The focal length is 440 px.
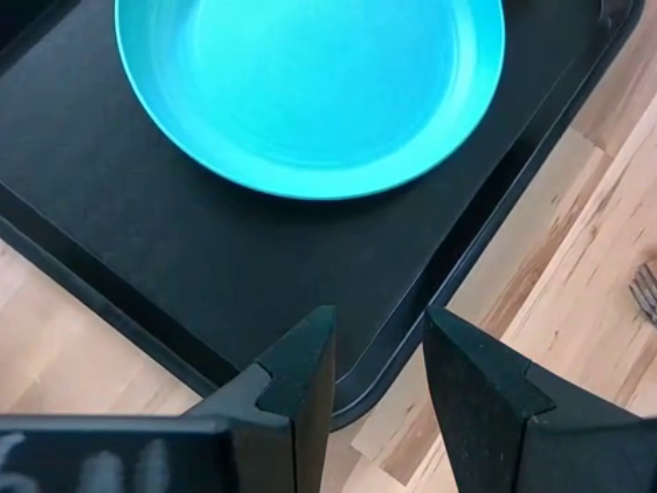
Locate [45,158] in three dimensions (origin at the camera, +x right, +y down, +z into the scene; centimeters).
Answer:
(-18.4, -5.7, 29.3)

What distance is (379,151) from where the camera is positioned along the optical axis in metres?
0.302

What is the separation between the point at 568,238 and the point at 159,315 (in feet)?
0.936

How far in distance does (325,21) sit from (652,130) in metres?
0.265

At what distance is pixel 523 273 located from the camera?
307 mm

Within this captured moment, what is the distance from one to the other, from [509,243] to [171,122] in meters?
0.239

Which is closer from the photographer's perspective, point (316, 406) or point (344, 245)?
point (316, 406)

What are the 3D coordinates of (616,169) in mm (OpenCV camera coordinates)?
(219, -59, 327)

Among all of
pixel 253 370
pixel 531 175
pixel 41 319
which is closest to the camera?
pixel 253 370

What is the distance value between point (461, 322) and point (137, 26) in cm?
28.8

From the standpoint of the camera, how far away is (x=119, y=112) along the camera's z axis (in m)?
0.303

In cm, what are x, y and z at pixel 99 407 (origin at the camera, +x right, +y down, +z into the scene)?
(-13.9, 9.7, 27.1)

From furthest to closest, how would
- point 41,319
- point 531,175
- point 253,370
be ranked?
point 531,175 → point 41,319 → point 253,370

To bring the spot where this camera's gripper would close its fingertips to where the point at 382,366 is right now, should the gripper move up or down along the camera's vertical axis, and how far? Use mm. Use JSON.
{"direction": "down", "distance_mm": 55}

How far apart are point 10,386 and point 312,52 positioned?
0.946ft

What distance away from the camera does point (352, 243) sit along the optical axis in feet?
0.982

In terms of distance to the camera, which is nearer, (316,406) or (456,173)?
(316,406)

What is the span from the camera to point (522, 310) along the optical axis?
302mm

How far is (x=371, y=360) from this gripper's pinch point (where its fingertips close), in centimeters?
18.0

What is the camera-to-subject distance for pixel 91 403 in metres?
0.271

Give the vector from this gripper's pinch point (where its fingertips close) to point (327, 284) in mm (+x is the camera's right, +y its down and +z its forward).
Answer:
(-14, 5, 184)

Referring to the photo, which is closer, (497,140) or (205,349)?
(205,349)

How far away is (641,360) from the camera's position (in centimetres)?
30.2

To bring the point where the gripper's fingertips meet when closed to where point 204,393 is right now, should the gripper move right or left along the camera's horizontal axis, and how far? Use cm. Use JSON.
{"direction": "left", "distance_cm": 8.5}

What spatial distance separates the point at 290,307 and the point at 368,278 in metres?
0.055

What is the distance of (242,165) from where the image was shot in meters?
0.277

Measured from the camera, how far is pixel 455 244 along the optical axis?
299 mm
